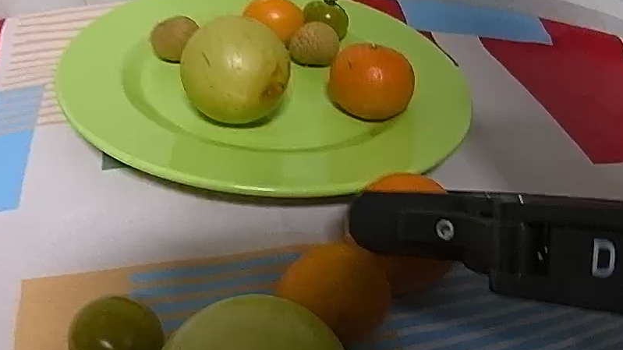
Would swinging the camera left bring the green plate at (125, 98) closer to the middle of the image? yes
If the big green fruit at (234, 67) were shoved sideways into the small orange fruit at (368, 77), which side of the big green fruit at (234, 67) would take the hit, left or right, as the camera sees it? right
After a quarter turn clockwise, is the small orange fruit at (368, 77) below or above the big green fruit at (234, 67)? below
Were the green plate at (125, 98) exchanged with an item placed at the very middle of the picture, in which direction, right or left, would the green plate at (125, 98) be carried? right
